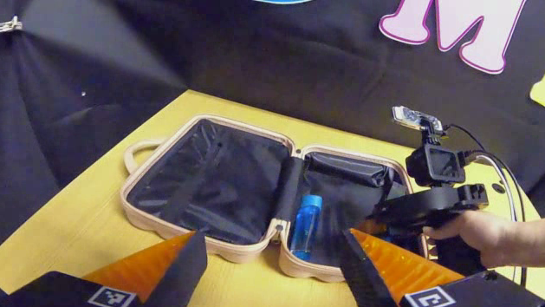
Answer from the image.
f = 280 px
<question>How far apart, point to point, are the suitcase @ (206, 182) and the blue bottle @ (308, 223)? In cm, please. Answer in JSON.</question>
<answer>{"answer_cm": 19.0}</answer>
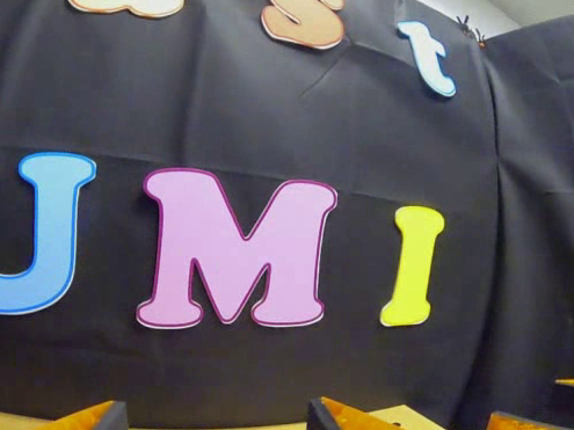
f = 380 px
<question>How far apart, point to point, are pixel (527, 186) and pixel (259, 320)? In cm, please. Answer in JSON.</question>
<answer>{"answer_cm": 83.5}</answer>
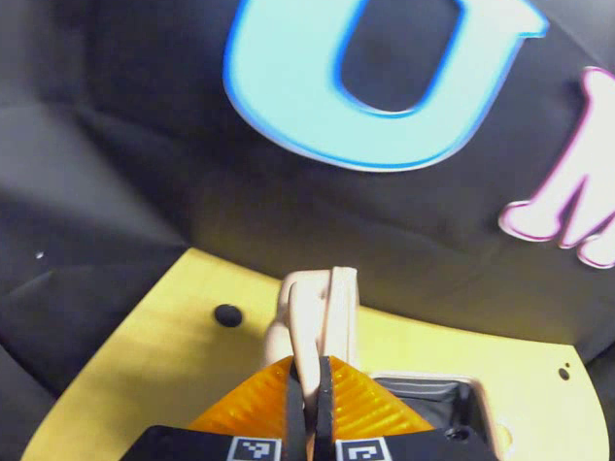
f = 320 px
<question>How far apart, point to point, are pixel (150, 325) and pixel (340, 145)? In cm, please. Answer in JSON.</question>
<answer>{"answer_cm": 43.8}</answer>
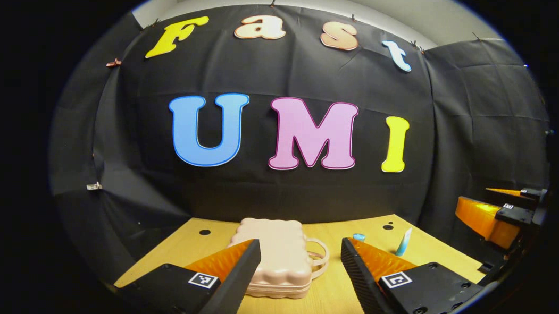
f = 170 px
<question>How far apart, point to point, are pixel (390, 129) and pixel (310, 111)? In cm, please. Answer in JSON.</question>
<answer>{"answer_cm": 39.5}</answer>
